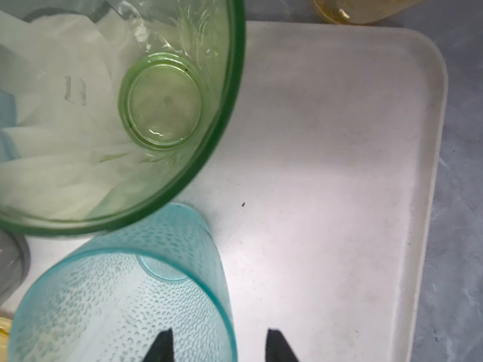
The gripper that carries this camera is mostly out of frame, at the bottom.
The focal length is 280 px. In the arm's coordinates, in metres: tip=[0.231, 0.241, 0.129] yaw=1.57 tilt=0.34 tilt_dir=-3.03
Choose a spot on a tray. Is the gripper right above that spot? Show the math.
Tray: at (310, 192)
Spot straight below the gripper: (219, 234)
Gap right in the image: about 0.065 m
Gap up in the image: about 0.029 m
Image right, in the arm's axes = (cos(yaw), sin(yaw)) = (cos(1.57), sin(1.57)) = (0.001, 1.000)
Image up, in the arm's axes = (-sin(yaw), cos(yaw)) = (-1.000, 0.001)
Move = gap right * image right + gap up * image up = 0.065 * (0.001, 1.000) + 0.029 * (-1.000, 0.001) = (-0.029, 0.065) m
New position = tip + move = (0.231, 0.241) + (-0.029, 0.065) = (0.202, 0.306) m
Length of the move = sqrt((-0.029)^2 + 0.065^2) = 0.071 m
Lined up (within 0.02 m)? 0.071 >= 0.02, so no
